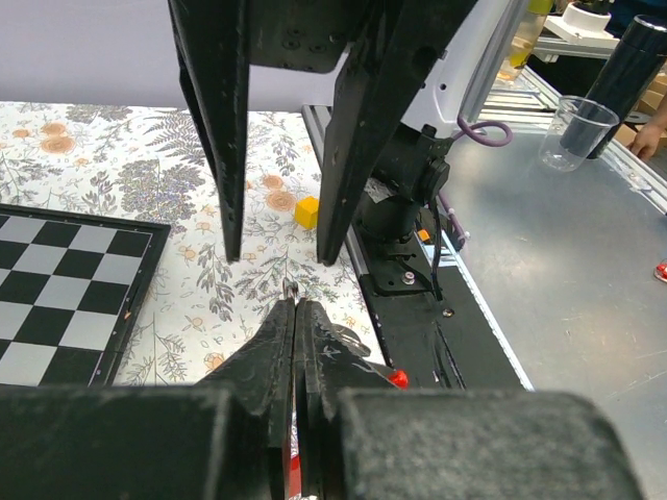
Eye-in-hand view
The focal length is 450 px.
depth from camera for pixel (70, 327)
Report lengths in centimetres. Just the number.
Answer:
35.5
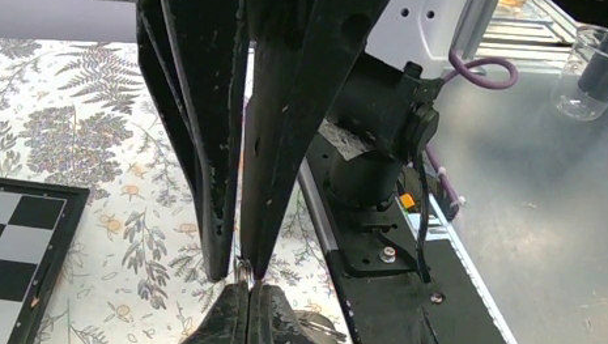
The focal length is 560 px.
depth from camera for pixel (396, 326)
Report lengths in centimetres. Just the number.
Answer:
43.4
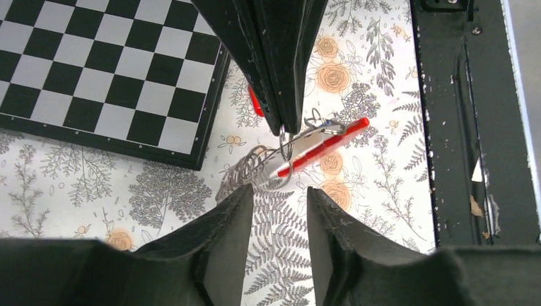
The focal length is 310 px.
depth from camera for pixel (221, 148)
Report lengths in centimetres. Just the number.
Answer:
35.1
